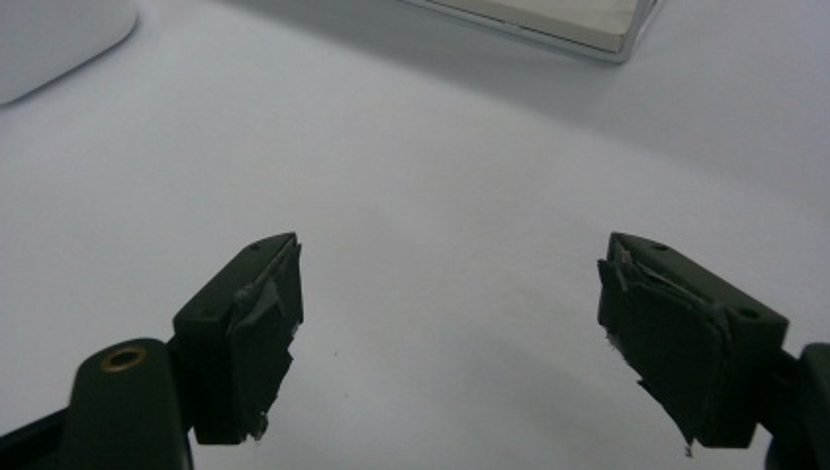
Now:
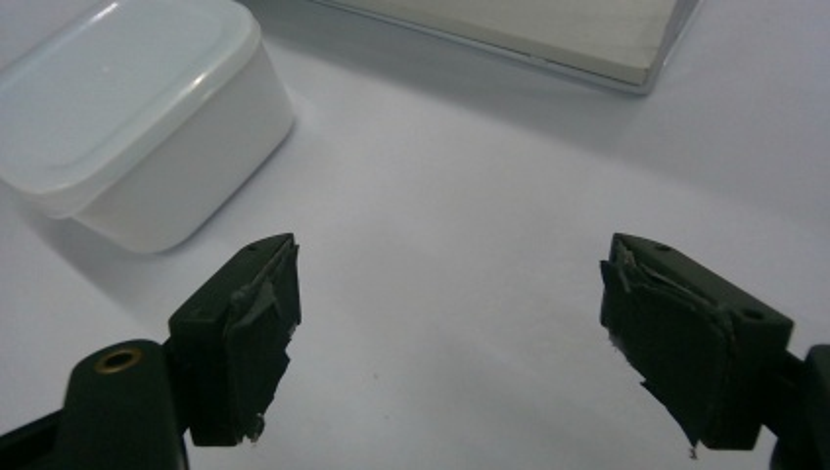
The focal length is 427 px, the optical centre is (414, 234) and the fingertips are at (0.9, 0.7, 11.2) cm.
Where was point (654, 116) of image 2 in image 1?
[631, 87]
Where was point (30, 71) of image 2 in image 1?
out of view
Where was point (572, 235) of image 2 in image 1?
[551, 216]
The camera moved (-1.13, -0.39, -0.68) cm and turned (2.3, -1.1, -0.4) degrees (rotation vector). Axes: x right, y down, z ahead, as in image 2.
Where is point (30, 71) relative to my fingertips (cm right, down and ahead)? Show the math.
Same point in image 1: out of view, so can't triangulate
Estimated depth ≈ 20.1 cm
Right of the camera = (x - centre x) * depth / focal length = (30 - 414) * 20.1 / 427 = -18.1 cm
Down from the camera = (y - centre y) * depth / focal length = (71 - 234) * 20.1 / 427 = -7.7 cm
Offset = (right, down, depth) - fingertips = (-18.1, -7.7, 20.1) - (0.9, 0.7, 11.2) = (-19.0, -8.4, 8.9) cm
Between the fingers? no
